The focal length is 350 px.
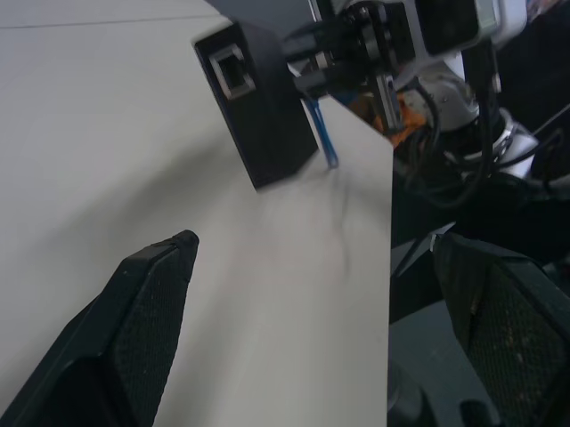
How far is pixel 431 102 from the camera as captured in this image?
0.303 m

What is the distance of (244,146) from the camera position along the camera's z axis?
0.147 m

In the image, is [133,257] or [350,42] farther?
[350,42]

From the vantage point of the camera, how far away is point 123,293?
0.066 metres

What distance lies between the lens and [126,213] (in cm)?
22.8

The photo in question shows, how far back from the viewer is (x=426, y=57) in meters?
0.182

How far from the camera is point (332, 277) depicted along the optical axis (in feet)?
0.999

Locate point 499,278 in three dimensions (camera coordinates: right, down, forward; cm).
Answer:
(4.4, 1.3, 7.2)

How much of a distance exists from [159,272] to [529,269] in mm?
76

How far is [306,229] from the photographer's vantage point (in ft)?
1.074

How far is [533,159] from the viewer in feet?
1.139

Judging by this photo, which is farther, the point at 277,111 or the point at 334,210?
the point at 334,210

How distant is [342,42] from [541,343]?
0.173 metres

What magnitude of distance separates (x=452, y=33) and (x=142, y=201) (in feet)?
0.693

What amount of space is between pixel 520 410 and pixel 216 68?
5.45 inches

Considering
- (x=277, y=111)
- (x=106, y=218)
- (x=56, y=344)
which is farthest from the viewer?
(x=106, y=218)

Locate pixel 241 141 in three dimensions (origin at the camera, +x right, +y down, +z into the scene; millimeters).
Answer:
(-18, -31, 146)

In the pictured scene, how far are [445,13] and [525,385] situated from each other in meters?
0.169

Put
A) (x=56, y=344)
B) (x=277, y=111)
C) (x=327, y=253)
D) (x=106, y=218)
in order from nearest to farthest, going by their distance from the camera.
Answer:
(x=56, y=344), (x=277, y=111), (x=106, y=218), (x=327, y=253)

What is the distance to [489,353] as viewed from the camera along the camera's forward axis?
0.242 feet

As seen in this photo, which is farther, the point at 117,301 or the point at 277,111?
the point at 277,111

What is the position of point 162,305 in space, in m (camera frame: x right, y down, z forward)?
(-0.027, 0.020, 0.076)
